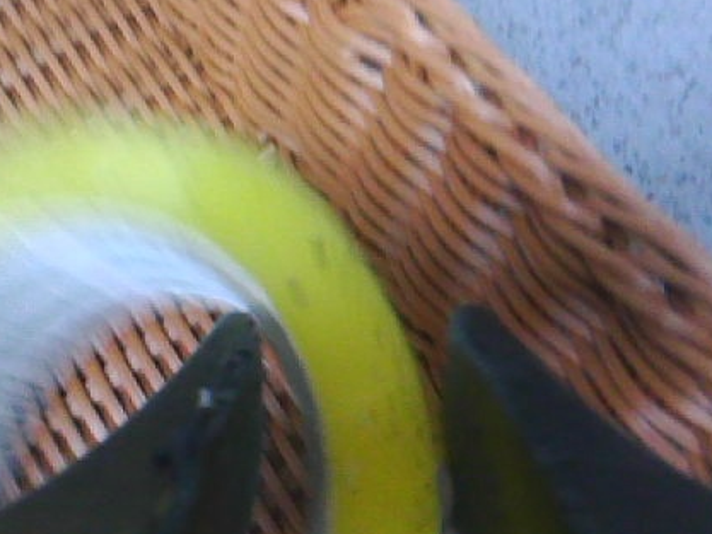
Straight-line distance, gripper fingertips to the blurred tape at pixel (333, 284)?
21 mm
